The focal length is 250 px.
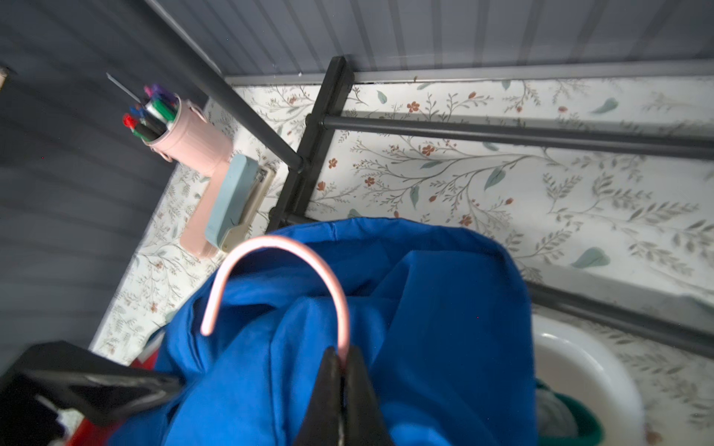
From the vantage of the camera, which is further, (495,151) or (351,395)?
(495,151)

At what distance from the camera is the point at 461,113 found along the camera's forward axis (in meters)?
0.348

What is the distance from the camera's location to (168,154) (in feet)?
1.451

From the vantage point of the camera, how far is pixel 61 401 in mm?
157

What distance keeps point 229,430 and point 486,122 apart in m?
0.383

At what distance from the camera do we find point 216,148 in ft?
1.569

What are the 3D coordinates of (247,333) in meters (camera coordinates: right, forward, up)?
(-0.048, 0.123, -0.052)

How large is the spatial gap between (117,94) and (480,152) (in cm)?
66.7

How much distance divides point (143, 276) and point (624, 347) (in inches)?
27.89

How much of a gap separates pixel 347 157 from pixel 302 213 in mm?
110

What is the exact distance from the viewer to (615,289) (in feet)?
0.777

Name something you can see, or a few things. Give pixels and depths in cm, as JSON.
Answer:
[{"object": "pink pen cup", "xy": [186, 135], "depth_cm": 42.5}, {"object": "pale blue stapler", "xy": [240, 200], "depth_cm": 40.4}]

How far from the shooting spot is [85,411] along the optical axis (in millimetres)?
163

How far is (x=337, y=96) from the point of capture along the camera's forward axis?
41.2 cm

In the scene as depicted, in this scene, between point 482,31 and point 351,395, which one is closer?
point 351,395

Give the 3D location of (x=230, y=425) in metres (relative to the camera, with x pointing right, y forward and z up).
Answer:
(-0.049, 0.106, -0.082)

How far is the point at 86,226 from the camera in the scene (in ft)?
1.621

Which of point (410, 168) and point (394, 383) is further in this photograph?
point (410, 168)
